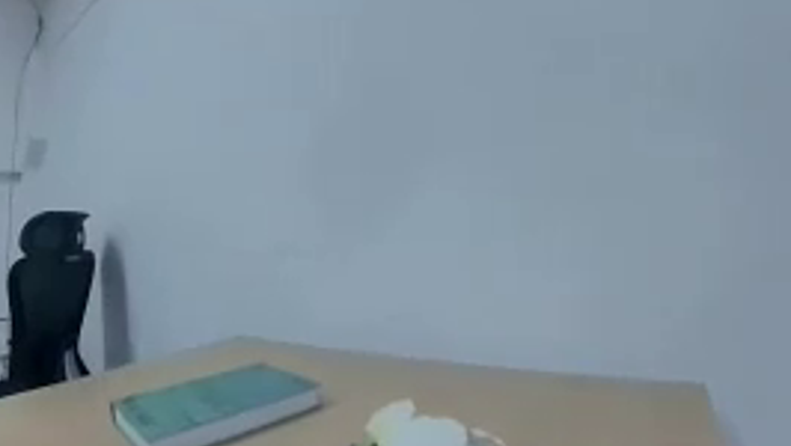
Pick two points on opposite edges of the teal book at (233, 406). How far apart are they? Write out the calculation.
Real size ≈ 25.6 cm
Endpoints: (124, 435), (317, 385)
Size in pixels = sqrt((317 - 124)^2 + (435 - 385)^2) = 199 px
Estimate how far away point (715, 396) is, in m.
0.565
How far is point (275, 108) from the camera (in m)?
1.011
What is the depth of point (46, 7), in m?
1.878
